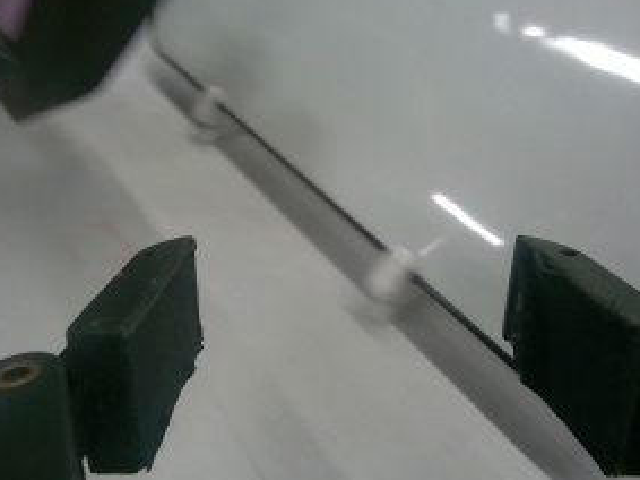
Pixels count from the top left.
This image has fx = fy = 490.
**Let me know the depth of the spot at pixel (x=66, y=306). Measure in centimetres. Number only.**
22.1

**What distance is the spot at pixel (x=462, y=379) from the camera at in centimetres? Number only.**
19.7

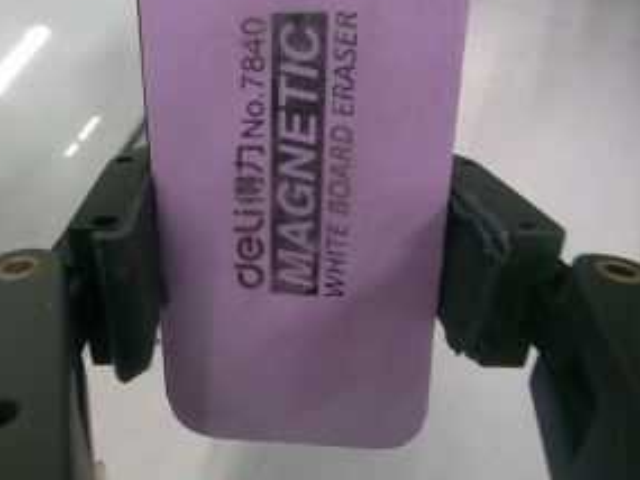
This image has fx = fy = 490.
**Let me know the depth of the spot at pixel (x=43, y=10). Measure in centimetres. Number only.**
14.6

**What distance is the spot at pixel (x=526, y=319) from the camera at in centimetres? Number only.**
8.4

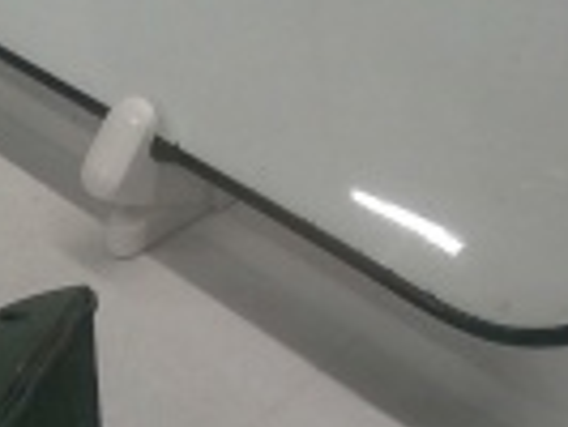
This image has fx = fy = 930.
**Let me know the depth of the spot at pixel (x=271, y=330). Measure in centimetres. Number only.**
19.6

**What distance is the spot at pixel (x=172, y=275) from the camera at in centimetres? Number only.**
21.0

